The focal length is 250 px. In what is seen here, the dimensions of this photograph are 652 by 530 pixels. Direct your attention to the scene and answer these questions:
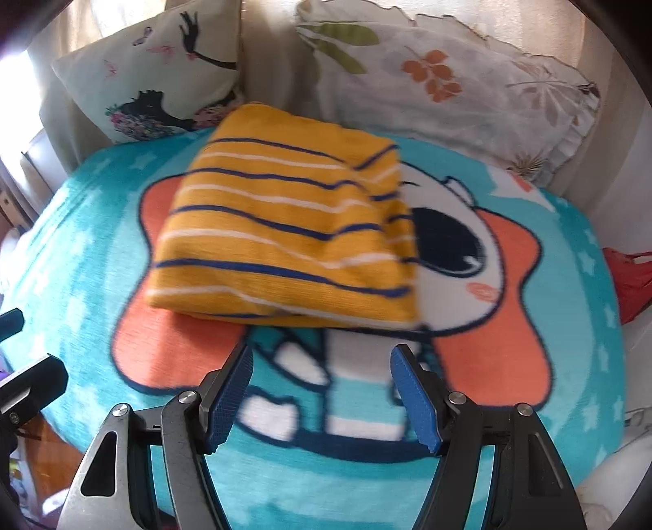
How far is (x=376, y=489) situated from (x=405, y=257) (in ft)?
0.622

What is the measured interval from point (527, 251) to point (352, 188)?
272 millimetres

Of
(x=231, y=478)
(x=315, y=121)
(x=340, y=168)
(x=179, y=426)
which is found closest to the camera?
(x=179, y=426)

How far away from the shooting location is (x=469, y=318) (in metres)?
0.214

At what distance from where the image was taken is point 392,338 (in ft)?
0.670

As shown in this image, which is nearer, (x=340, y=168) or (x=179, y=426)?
(x=179, y=426)

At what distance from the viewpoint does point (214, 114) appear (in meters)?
0.351

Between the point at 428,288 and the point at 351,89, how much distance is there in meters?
0.309

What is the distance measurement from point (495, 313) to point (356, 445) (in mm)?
189

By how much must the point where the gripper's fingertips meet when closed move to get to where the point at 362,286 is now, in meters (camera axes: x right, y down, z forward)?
(0.024, -0.032, 0.029)

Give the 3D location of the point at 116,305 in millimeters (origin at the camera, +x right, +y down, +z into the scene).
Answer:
(-224, 28, 206)

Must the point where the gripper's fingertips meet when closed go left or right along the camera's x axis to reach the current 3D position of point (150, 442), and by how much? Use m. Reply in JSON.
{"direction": "left", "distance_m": 0.061}

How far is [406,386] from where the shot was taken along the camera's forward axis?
95 mm

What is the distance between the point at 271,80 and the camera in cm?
33.1

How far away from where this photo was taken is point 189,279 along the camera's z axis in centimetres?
16.9

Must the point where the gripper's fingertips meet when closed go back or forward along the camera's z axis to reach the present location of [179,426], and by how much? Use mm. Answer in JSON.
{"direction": "back", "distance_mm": 72}

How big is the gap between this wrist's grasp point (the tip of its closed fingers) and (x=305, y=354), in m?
0.072

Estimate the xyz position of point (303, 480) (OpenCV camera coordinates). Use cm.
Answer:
(-1.4, 15.1, 14.5)

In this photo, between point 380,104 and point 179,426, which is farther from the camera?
point 380,104

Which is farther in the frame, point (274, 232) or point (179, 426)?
point (274, 232)

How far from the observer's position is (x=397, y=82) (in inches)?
10.26

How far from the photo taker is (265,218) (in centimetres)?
18.1

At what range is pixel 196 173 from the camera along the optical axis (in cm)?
19.2

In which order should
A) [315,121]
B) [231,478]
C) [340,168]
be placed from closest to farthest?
[231,478], [340,168], [315,121]

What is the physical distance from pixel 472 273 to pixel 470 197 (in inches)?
5.14

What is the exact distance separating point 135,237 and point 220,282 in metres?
0.197

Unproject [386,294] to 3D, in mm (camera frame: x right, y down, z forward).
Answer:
(38, 8, 145)
